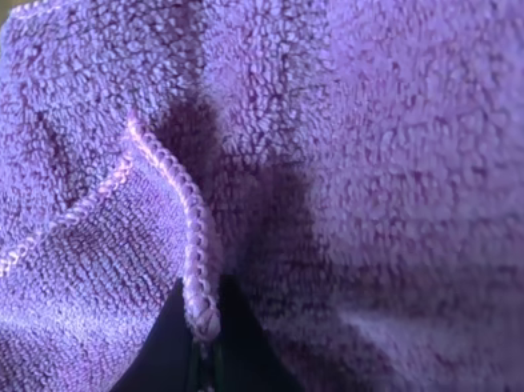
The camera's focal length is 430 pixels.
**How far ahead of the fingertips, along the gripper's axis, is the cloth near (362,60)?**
2.0 centimeters.

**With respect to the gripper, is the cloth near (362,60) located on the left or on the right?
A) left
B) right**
B

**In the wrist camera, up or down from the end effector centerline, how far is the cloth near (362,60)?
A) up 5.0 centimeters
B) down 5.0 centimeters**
A

